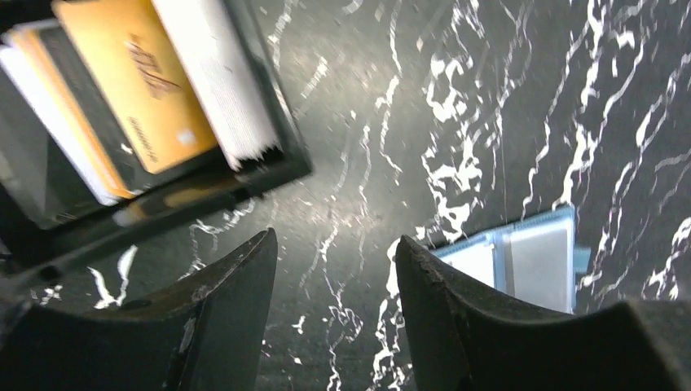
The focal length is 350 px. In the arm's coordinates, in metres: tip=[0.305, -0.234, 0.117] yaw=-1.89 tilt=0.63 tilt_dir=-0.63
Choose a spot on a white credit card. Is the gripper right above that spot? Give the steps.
White credit card: pixel (195, 19)
Going straight down, the gripper lands at: (303, 184)
Error right in the picture ≈ -0.053 m
Error up in the picture ≈ 0.091 m
Picture right, in the arm's axes = (cos(yaw), sin(yaw)) = (cos(-1.89), sin(-1.89)) = (-0.314, -0.949)
Picture up, in the arm's axes = (-sin(yaw), cos(yaw)) = (0.949, -0.314)
Move = error right · picture right + error up · picture up = -0.053 · (-0.314, -0.949) + 0.091 · (0.949, -0.314) = (0.103, 0.022) m
Target = tip + move = (0.305, -0.234) + (0.103, 0.022) = (0.408, -0.212) m
Distance to move = √(0.103² + 0.022²) = 0.105 m
Lined up (within 0.02 m)? 0.105 ≥ 0.02, so no
